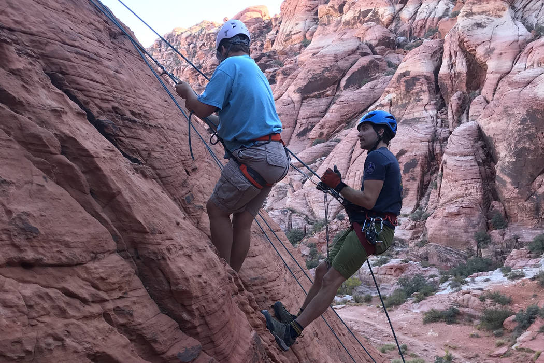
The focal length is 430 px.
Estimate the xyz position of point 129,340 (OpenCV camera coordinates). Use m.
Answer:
(-0.85, 0.95, 2.55)

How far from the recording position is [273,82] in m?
42.5

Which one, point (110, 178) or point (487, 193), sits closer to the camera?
point (110, 178)

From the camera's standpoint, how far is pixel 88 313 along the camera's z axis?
2.35 m

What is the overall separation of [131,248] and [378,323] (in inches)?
471

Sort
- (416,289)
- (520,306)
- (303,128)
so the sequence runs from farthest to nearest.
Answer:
(303,128) > (416,289) > (520,306)

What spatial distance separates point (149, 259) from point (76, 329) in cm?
72

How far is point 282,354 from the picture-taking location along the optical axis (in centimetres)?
386

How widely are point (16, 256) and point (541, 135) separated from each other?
65.6 ft

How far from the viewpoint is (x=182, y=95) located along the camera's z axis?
11.0 ft

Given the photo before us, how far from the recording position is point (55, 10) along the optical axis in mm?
3775

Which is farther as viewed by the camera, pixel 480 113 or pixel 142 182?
pixel 480 113

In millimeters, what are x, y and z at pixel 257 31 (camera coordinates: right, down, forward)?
(-2229, -22638, 64562)

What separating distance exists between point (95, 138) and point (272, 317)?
89.1 inches

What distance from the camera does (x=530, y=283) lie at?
42.1 ft

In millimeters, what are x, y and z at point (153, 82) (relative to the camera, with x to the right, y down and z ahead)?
(-1336, -1114, 4828)

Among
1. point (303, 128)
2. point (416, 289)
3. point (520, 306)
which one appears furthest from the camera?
point (303, 128)

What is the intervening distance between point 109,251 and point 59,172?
1.89 feet

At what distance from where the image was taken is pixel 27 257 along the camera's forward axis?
2211 mm

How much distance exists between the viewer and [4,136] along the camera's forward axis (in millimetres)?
2432

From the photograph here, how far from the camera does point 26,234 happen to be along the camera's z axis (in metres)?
2.24

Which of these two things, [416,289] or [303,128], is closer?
[416,289]

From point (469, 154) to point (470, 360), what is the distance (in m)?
12.5
